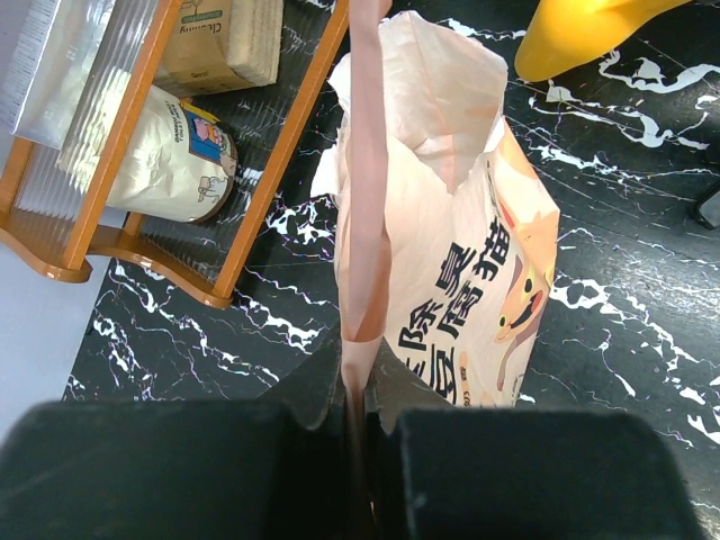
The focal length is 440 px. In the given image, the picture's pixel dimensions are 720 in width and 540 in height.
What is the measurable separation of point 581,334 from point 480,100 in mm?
220

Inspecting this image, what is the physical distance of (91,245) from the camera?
42.8cm

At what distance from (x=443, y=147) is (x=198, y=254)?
388 millimetres

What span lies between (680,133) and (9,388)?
74.5cm

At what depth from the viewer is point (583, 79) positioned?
343mm

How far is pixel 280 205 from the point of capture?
461 mm

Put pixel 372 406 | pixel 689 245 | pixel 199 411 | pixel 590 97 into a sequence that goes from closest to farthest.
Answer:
pixel 199 411 → pixel 372 406 → pixel 689 245 → pixel 590 97

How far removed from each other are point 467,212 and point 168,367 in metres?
0.448

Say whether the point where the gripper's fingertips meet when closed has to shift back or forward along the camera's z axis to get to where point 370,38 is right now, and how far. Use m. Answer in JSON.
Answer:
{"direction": "back", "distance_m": 0.045}

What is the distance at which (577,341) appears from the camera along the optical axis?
330mm

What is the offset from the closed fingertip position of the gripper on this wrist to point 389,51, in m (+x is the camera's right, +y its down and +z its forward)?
(0.014, -0.116, 0.039)

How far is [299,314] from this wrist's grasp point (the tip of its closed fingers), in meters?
0.297

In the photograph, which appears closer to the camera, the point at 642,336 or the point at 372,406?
the point at 372,406

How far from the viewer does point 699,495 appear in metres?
0.291

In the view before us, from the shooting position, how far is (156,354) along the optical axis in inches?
20.57

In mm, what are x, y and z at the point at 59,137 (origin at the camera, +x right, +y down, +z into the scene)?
(-261, -118, 374)

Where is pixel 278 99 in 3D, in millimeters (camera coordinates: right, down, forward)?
(-90, -188, 471)

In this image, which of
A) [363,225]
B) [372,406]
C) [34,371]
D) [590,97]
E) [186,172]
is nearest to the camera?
[372,406]

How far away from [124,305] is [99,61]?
30.0 cm

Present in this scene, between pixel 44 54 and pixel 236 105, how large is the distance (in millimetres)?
189

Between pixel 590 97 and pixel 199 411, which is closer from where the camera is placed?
pixel 199 411

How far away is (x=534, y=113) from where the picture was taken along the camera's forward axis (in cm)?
35.7

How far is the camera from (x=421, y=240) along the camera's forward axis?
0.501 ft

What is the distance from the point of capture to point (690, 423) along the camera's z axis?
29.6 cm

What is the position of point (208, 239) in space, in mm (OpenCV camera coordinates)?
(-174, -40, 498)

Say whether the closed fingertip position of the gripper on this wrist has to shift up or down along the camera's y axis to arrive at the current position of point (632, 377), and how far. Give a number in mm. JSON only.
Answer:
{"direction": "down", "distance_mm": 55}

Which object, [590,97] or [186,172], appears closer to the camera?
[590,97]
